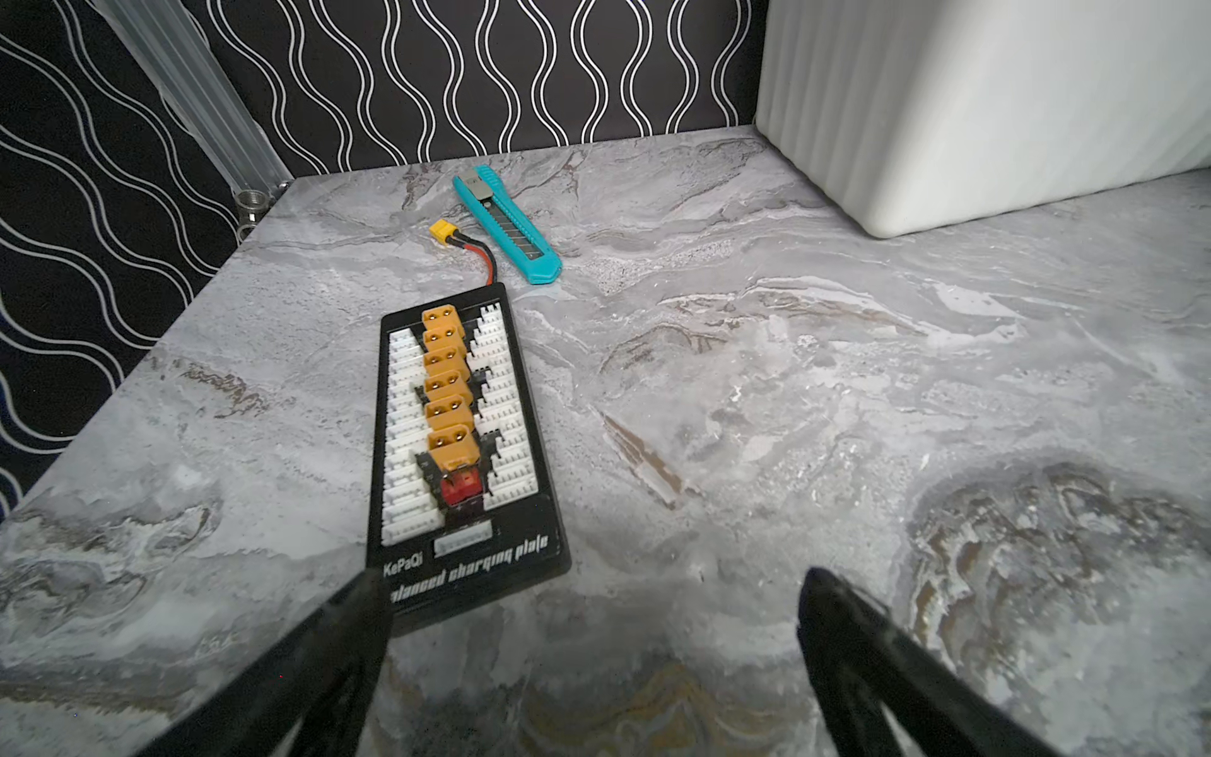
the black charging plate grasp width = 0.068m
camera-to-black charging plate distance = 0.139m
